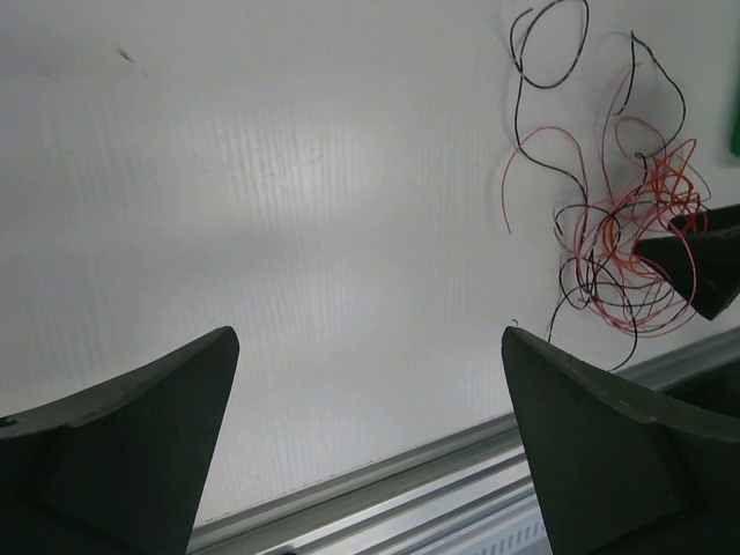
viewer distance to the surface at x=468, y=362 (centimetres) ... 34.9
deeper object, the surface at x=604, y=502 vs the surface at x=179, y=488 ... surface at x=179, y=488
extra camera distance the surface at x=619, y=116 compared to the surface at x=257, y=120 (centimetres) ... 11.1
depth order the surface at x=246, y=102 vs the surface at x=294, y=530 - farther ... surface at x=294, y=530
